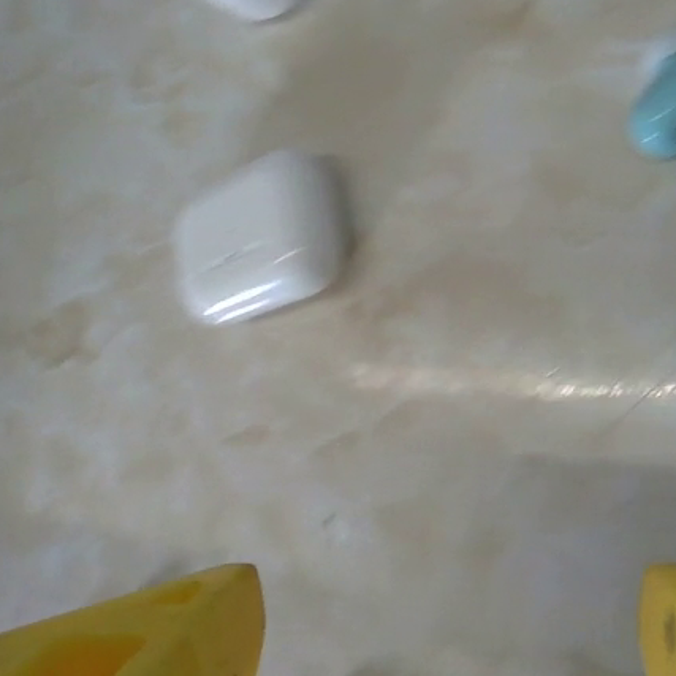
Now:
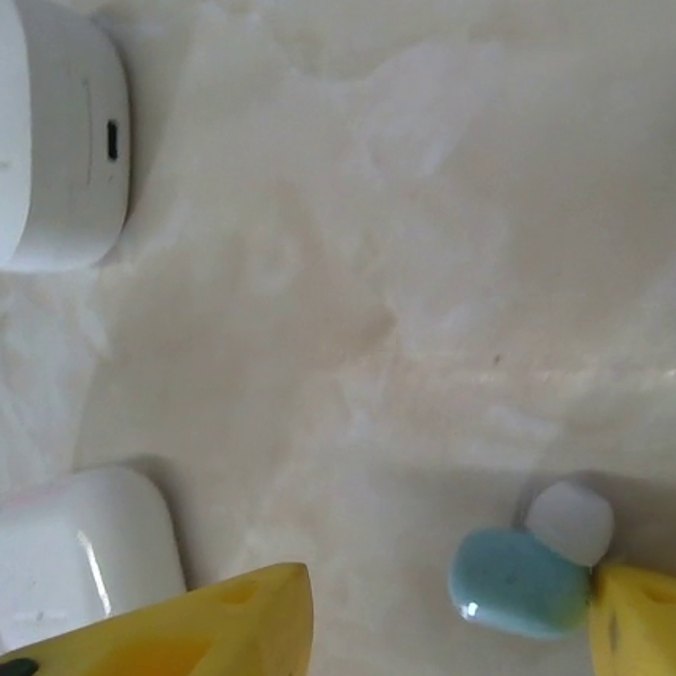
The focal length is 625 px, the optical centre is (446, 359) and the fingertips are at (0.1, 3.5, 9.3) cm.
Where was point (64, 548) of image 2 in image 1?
[264, 196]
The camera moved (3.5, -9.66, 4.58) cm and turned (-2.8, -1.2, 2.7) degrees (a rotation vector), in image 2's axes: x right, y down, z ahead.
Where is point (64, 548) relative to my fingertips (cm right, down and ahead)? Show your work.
Same point in image 1: (264, 196)
Lens distortion: small
With the camera's turn undone = (264, 196) rotated by (2.8, 1.2, -2.7) degrees = (267, 173)
Shift in y = 173 - 548 = -375 px
Pixels from centre = 173 - 359 = -186 px
Depth = (focal length × move down - pixels from centre × move ahead) / shift = (625 × (-9.66) - (-186) × 4.58) / (-375) = (-6037.5 - (-851.88)) / (-375) = -5185.62 / (-375) = 13.8 cm
Right of the camera ≈ -8.6 cm
Down from the camera ≈ 4.2 cm
From the fingertips = (right, down, depth) - fingertips = (-8.6, 4.2, 13.8) - (0.1, 3.5, 9.3) = (-8.7, 0.7, 4.5) cm
Between the fingers? no
